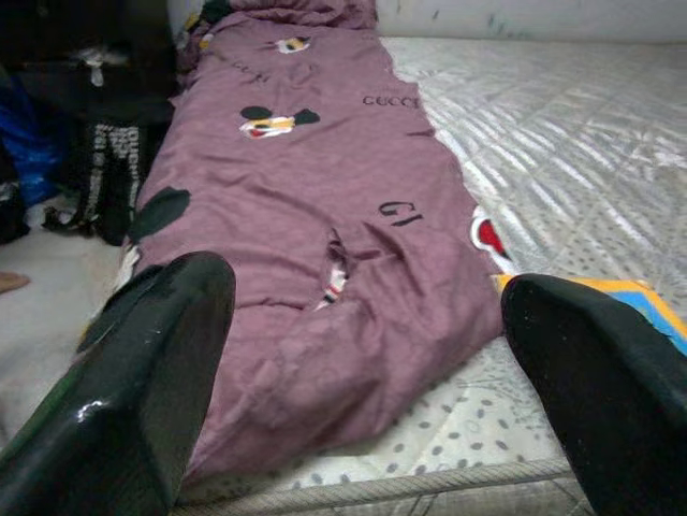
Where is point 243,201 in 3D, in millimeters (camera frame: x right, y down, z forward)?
(-122, -66, 515)

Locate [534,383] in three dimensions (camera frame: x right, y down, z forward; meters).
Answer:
(0.040, 0.027, 0.091)

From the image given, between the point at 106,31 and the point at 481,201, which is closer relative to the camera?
the point at 481,201

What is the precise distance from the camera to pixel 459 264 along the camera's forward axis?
0.36m

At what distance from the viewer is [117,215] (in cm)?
106.1

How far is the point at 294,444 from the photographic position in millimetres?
256

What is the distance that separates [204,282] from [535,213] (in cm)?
54.9

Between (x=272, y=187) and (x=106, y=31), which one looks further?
(x=106, y=31)

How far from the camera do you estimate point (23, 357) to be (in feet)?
2.67

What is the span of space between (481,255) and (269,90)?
57.6 cm

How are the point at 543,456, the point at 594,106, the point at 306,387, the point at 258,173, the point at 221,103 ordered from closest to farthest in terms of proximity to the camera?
the point at 306,387 < the point at 543,456 < the point at 258,173 < the point at 221,103 < the point at 594,106

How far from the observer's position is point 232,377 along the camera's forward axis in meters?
0.26

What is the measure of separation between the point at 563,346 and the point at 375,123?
0.70 meters

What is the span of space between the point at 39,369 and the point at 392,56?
1.08m

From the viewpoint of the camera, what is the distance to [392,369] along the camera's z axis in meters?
0.29

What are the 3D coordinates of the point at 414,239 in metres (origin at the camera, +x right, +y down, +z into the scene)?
(0.061, -0.016, 0.385)

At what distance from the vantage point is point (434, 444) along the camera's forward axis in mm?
301

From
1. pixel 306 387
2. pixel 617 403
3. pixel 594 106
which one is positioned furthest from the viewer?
pixel 594 106

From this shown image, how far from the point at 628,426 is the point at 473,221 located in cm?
44.3

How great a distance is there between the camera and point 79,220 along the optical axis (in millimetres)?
1064

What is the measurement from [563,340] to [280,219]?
1.412ft

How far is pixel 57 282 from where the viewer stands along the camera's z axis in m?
0.97
